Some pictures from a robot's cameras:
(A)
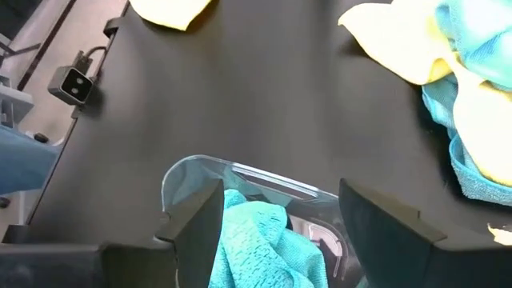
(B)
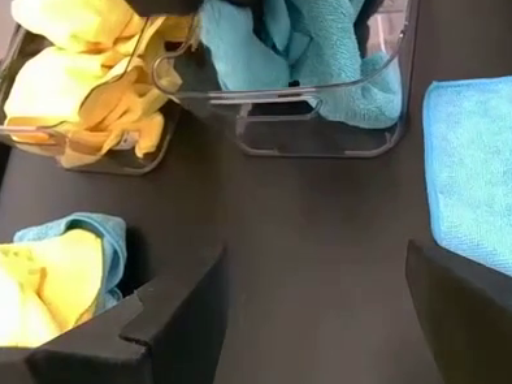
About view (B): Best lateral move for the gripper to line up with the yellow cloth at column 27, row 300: left.
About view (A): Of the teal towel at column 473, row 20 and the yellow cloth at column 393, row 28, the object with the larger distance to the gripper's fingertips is the yellow cloth.
